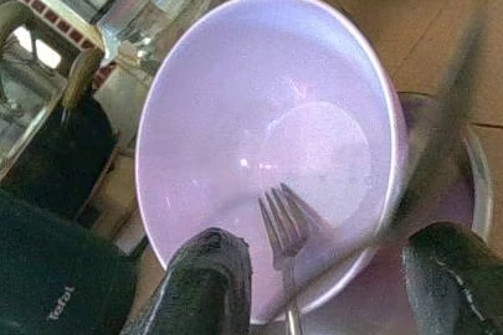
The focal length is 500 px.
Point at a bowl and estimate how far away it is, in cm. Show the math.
Position in the image: (271, 93)
Endpoints: (177, 44), (342, 247)
Apparent size = √((342 − 177)² + (247 − 44)²) = 262 px
Physical size ≈ 12.5 cm
Distance from the camera = focal length × physical size / apparent size = 500 × 12.5 / 262 = 23.9 cm
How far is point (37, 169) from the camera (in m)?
0.505
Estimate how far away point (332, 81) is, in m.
0.219
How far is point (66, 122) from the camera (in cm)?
51.2
